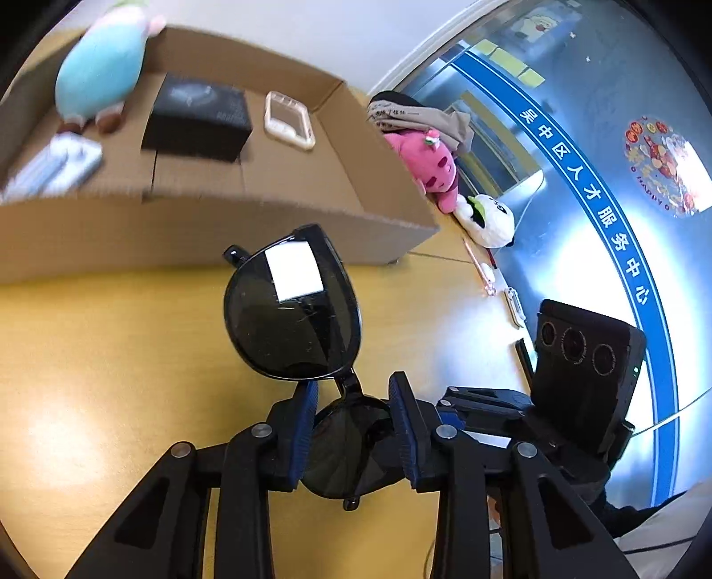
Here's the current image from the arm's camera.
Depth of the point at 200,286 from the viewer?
around 0.184 m
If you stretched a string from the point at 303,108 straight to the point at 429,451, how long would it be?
around 0.461 m
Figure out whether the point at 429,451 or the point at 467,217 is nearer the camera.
the point at 429,451
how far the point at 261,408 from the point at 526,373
around 0.514 m
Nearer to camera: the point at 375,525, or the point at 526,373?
the point at 375,525
